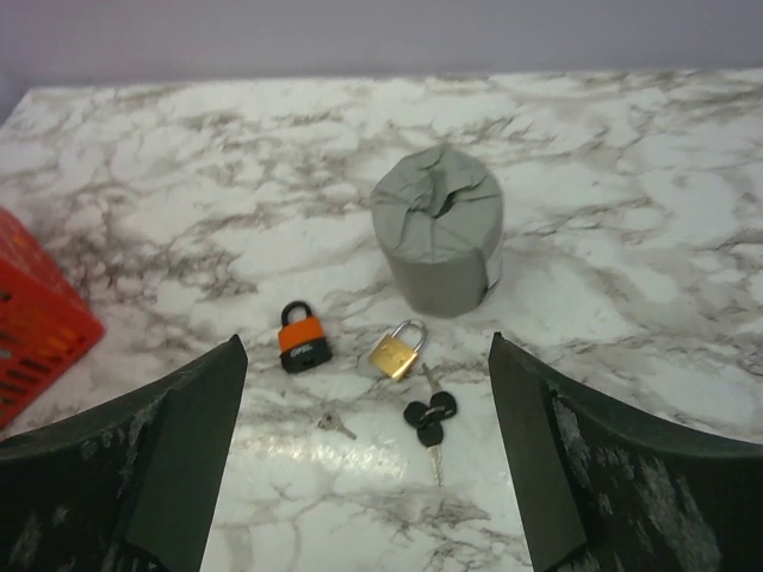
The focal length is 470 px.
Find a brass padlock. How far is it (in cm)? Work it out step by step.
Pixel: (394, 356)
Edges: (381, 371), (420, 321)
Span in the image = sqrt((420 - 381)**2 + (371 - 321)**2) = 63 px
Physical span ~ 6.1 cm
Depth = focal length * physical span / span in the image = 470 * 6.1 / 63 = 45.5 cm
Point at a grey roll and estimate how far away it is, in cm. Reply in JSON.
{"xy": [438, 203], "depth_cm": 36.3}
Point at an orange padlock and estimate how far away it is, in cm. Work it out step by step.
Pixel: (305, 350)
Edges: (280, 343), (321, 327)
Span in the image = sqrt((321 - 280)**2 + (343 - 327)**2) = 44 px
Physical span ~ 4.1 cm
Depth = focal length * physical span / span in the image = 470 * 4.1 / 44 = 43.8 cm
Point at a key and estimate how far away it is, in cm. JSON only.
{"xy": [329, 422], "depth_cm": 41.6}
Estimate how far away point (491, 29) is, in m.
0.54
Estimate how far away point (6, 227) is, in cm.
48.3
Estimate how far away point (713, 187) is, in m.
0.45
